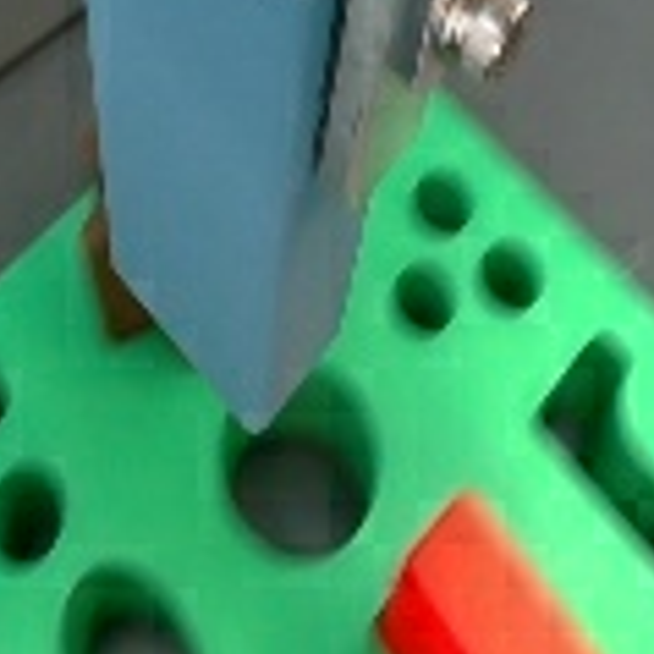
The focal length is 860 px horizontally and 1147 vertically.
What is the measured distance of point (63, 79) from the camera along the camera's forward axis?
15.81 inches

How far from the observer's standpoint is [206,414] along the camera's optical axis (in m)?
0.294

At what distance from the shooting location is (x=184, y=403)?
295mm

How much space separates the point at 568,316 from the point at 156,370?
144mm

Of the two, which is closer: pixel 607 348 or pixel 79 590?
pixel 79 590

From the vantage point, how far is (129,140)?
167 mm

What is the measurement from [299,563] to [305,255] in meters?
0.183

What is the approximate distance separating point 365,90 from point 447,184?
221mm

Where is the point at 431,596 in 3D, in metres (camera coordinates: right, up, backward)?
(0.025, -0.050, -0.229)

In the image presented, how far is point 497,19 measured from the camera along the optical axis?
0.362ft

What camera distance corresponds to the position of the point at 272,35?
117mm

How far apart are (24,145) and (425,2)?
317 mm

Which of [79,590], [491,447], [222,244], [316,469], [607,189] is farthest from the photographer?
[607,189]

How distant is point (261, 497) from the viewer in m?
0.334

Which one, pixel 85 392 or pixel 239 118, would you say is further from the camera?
pixel 85 392

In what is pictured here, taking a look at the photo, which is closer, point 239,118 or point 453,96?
point 239,118

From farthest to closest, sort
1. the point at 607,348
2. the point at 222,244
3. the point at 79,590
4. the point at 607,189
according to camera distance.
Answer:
the point at 607,189, the point at 607,348, the point at 79,590, the point at 222,244

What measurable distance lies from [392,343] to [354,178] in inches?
6.88

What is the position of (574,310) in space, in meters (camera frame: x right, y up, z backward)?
(0.084, 0.005, -0.318)

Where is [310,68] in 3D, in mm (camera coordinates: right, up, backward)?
(-2, 27, -120)

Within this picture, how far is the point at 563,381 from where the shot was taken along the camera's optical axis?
0.328 metres

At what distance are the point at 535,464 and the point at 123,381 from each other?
0.451 feet

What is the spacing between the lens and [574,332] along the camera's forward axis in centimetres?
31.4
